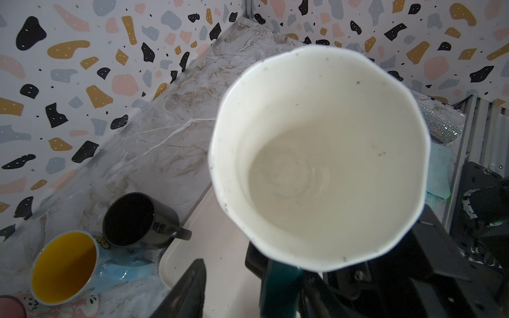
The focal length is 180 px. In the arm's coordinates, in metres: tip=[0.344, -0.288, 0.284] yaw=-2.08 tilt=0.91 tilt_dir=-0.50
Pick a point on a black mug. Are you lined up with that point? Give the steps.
Black mug: pixel (140, 221)
Spot straight below the gripper: (250, 268)
Gap right in the picture: about -0.212 m
Gap up in the picture: about 0.067 m
Picture right, in the arm's axes = (cos(yaw), sin(yaw)) = (cos(-2.08), sin(-2.08)) = (-0.487, -0.873)
Picture up, in the arm's axes = (-sin(yaw), cos(yaw)) = (0.873, -0.487)
Move = gap right * picture right + gap up * picture up = -0.212 * (-0.487, -0.873) + 0.067 * (0.873, -0.487) = (0.162, 0.152) m
Target = tip + move = (0.344, -0.288) + (0.162, 0.152) = (0.506, -0.136) m
Distance to move = sqrt(0.162^2 + 0.152^2) = 0.222 m
Lined up (within 0.02 m)? 0.222 >= 0.02, so no
